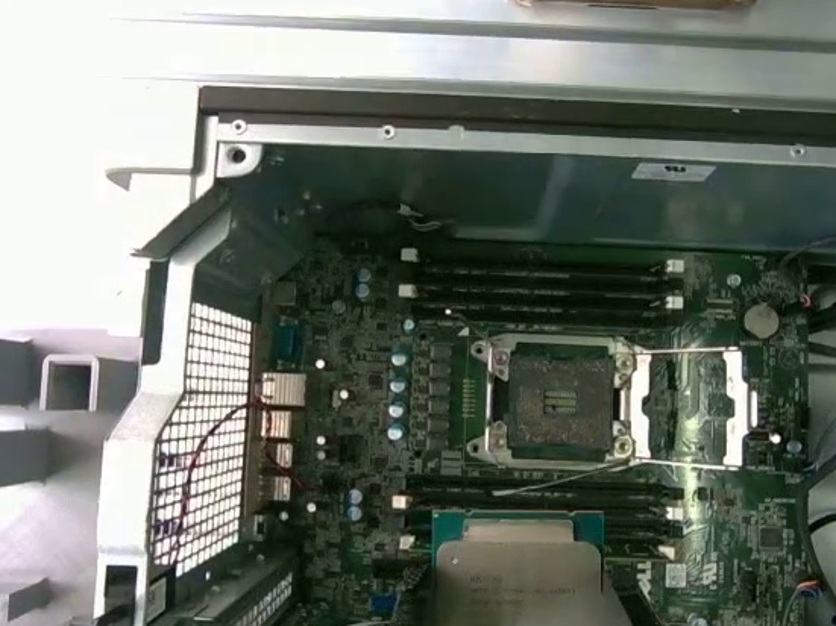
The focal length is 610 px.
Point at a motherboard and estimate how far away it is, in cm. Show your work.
Location: (622, 384)
Edges: (281, 443), (806, 449)
Apparent size = √((806 − 281)² + (449 − 443)²) = 525 px
Physical size ≈ 29.0 cm
Depth = focal length × physical size ÷ apparent size = 610 × 29.0 ÷ 525 = 33.7 cm
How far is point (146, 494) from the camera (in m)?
0.188
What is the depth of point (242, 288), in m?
0.273
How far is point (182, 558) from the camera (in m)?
0.239
